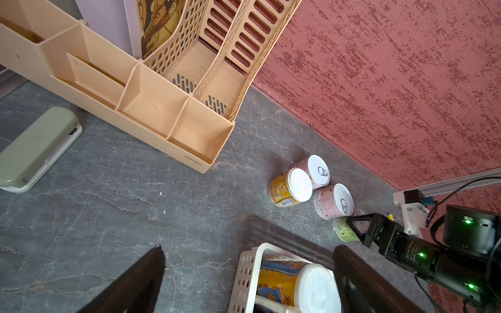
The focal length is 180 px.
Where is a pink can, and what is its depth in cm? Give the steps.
Position in the image: (333, 199)
Edge pixels: (315, 207), (352, 197)
Size in pixels = sqrt((352 - 315)^2 + (207 - 197)^2) = 38 px
Physical size: about 9.6 cm
Distance from the camera = focal length * physical size / size in pixels = 180 * 9.6 / 38 = 45.5 cm
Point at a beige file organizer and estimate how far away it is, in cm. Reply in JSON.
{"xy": [195, 115], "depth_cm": 30.8}
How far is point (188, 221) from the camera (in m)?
0.297
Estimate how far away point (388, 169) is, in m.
0.719
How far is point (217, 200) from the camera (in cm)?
33.6
